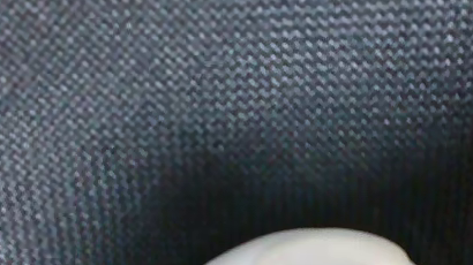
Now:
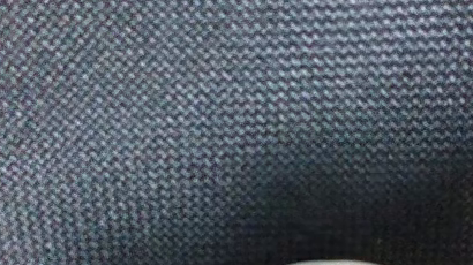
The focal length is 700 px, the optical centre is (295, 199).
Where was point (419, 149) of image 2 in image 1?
[416, 113]
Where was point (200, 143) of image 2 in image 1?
[190, 109]
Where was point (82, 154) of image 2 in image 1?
[69, 122]
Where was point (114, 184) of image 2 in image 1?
[103, 153]
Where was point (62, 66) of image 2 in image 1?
[47, 29]
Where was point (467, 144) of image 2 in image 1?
[466, 108]
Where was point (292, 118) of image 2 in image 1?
[285, 82]
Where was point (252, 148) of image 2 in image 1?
[244, 114]
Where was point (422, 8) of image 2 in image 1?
out of view
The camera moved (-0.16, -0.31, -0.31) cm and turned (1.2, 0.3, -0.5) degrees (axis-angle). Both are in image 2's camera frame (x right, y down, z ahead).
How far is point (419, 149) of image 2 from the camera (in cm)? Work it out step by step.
In image 1: (416, 113)
Lens distortion: small
With the camera's turn undone = (416, 113) rotated by (-1.2, -0.3, 0.5) degrees = (413, 129)
Disparity in y = 129 - 149 = -20 px
Pixels from centre = 129 - 199 = -70 px
Depth = (focal length * move down - pixels from centre * move ahead) / disparity = (700 * (-0.31) - (-70) * (-0.31)) / (-20) = (-217 - 21.7) / (-20) = -238.7 / (-20) = 11.9 cm
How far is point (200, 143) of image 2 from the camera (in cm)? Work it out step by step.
In image 1: (190, 109)
Lens distortion: small
With the camera's turn undone = (190, 109) rotated by (-1.2, -0.3, 0.5) degrees = (187, 123)
Disparity in y = 123 - 143 = -20 px
Pixels from centre = 123 - 199 = -76 px
Depth = (focal length * move down - pixels from centre * move ahead) / disparity = (700 * (-0.31) - (-76) * (-0.31)) / (-20) = (-217 - 23.56) / (-20) = -240.56 / (-20) = 12.0 cm
